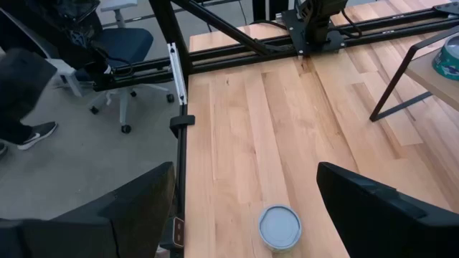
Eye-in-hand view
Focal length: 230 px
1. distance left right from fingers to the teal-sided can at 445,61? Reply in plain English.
The side-to-side move that centers the gripper on the teal-sided can at 445,61 is 30.3 cm to the right.
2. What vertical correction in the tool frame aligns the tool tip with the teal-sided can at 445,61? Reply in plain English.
Measured in the wrist cam image, the teal-sided can at 445,61's vertical distance from the end effector's aim line is 3.2 cm up.
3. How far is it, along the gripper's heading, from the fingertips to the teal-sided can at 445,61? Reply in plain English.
Counting only the direction the gripper points, the teal-sided can at 445,61 is ahead of the jaw tips by 25.1 cm.
